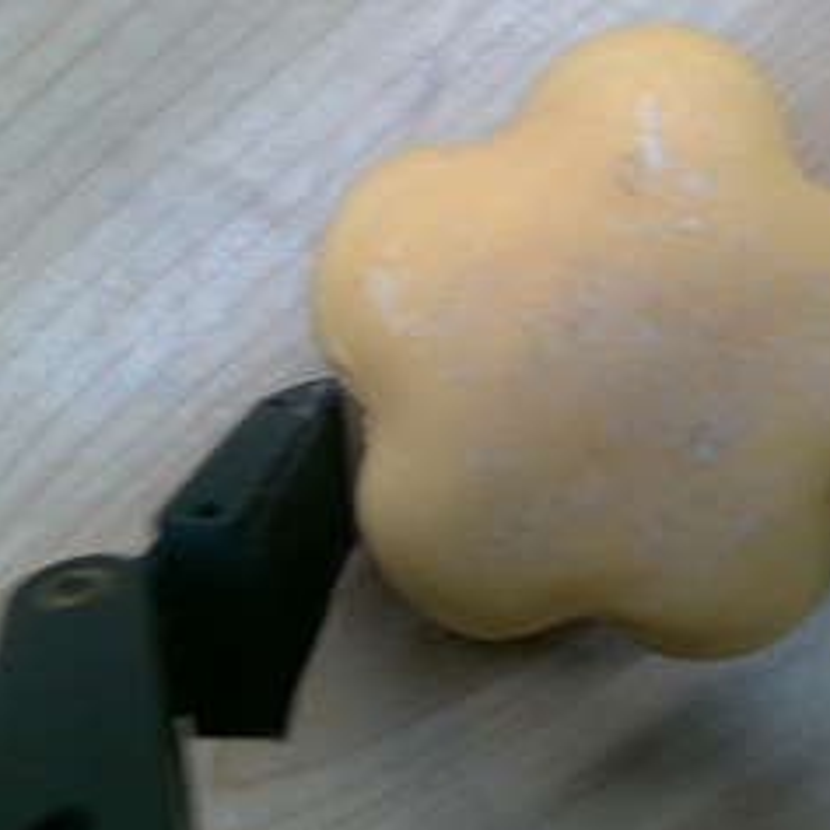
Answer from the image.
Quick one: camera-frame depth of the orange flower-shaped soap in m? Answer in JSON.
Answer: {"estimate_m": 0.063}
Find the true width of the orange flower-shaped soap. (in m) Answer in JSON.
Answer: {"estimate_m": 0.055}
